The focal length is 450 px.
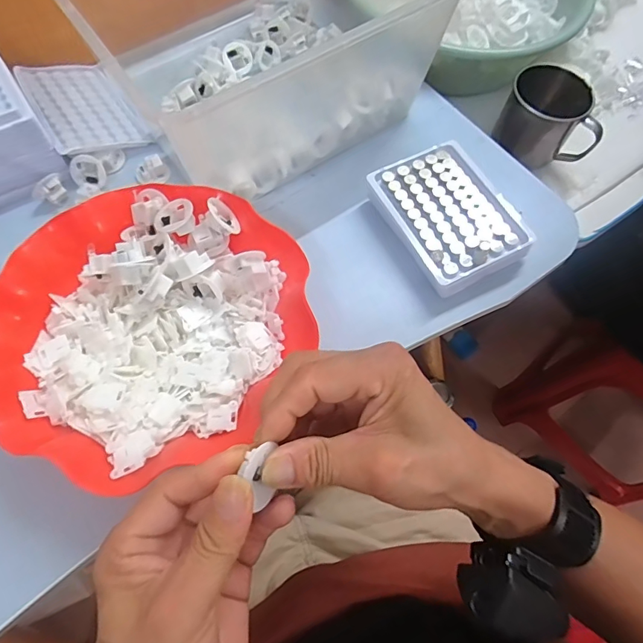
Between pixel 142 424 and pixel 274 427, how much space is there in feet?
0.436

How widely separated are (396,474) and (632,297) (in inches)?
23.93

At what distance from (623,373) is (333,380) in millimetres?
692

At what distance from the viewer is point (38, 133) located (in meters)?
0.396

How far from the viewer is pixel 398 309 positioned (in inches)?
15.45

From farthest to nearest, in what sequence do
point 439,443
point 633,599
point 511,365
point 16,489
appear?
1. point 511,365
2. point 16,489
3. point 633,599
4. point 439,443

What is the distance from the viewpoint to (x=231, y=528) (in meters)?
0.200

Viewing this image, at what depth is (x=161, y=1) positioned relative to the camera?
0.506 meters

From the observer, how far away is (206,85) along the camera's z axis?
480 mm

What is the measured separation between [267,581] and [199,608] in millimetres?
241

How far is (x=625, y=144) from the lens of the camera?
20.63 inches

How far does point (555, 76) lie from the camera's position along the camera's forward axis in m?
0.475

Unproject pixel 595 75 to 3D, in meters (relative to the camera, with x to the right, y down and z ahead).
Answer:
(0.340, -0.305, 0.561)

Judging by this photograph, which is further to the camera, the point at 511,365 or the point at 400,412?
the point at 511,365

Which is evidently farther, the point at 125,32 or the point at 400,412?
the point at 125,32

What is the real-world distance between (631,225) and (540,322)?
63.8 centimetres

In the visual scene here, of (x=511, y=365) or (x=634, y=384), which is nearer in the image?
(x=634, y=384)

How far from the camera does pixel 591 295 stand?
2.367 ft

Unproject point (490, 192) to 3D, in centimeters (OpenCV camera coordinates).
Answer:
(15.0, -11.5, 40.4)

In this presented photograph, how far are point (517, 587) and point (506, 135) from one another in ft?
1.453

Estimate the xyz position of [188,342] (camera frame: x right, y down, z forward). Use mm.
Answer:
(-100, 16, 340)

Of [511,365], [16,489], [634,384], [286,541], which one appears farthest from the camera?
[511,365]

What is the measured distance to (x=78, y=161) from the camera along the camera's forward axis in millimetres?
428
